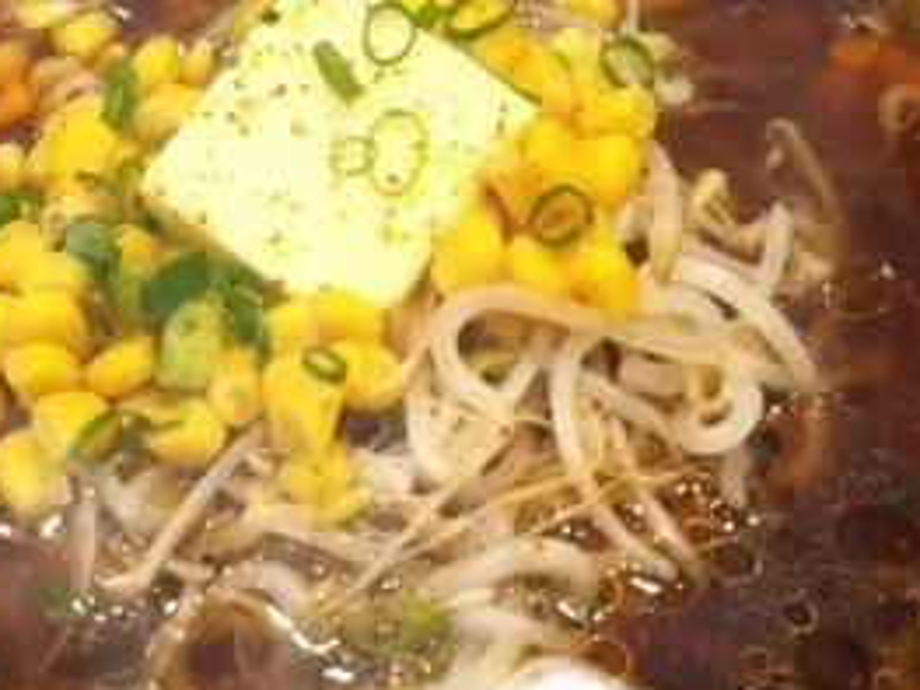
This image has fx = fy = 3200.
In this picture, how far from the camera is the butter pat? Reply in plain English.
Answer: 36.8 centimetres, roughly.
Is the butter pat's width under 8.5 centimetres?
Answer: Yep
